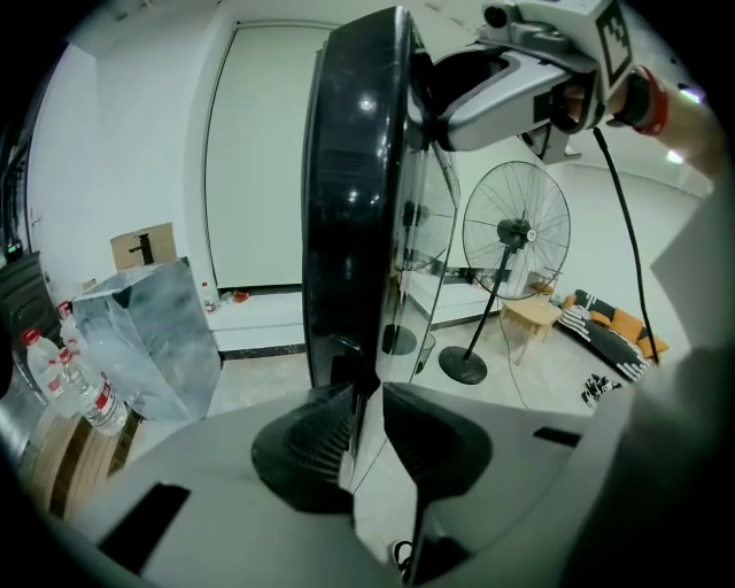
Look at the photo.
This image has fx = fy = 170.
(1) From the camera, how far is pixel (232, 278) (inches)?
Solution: Approximately 41.9 in.
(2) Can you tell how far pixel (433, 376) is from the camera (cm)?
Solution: Approximately 119.3 cm.
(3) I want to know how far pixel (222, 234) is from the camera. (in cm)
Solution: Approximately 92.9 cm.
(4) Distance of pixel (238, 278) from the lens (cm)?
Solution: Approximately 108.1 cm.
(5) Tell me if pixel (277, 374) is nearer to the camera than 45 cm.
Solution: No.
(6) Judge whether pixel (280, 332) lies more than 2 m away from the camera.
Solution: No.
